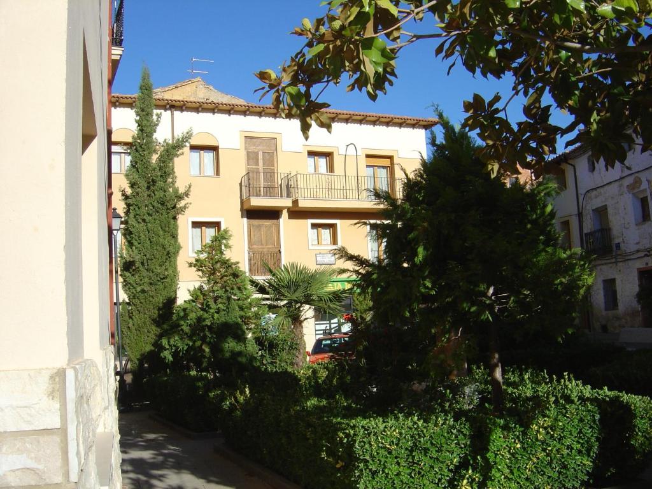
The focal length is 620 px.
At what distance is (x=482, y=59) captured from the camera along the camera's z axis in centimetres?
535

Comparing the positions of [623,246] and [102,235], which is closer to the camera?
[102,235]

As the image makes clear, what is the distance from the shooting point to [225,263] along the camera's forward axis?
1476 cm

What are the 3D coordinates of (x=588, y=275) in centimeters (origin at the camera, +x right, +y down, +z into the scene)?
(306, 36, 721)

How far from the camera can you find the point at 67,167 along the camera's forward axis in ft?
6.26

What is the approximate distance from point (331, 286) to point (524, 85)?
861 cm

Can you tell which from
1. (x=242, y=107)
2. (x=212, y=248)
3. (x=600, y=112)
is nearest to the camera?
(x=600, y=112)

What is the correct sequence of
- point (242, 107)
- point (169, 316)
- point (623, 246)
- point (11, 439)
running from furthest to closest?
point (623, 246)
point (242, 107)
point (169, 316)
point (11, 439)

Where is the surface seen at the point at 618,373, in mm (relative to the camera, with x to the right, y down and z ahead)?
(4894, 2157, 10336)

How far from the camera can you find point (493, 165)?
6.66 metres

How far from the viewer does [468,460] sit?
6055 millimetres

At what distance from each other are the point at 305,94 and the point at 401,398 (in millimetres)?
4626

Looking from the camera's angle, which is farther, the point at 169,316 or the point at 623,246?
the point at 623,246

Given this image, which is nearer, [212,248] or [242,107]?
[212,248]

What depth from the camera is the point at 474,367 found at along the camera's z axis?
10.5 metres

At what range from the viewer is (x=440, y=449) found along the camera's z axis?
19.5 ft

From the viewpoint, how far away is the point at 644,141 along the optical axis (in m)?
5.52

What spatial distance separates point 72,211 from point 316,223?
2269 cm

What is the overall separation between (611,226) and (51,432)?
30456mm

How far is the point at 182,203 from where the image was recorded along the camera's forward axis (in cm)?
2267

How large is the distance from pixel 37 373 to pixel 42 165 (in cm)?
61

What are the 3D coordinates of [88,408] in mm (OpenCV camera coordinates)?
(-835, 577, 2176)

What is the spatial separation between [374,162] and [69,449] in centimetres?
2464
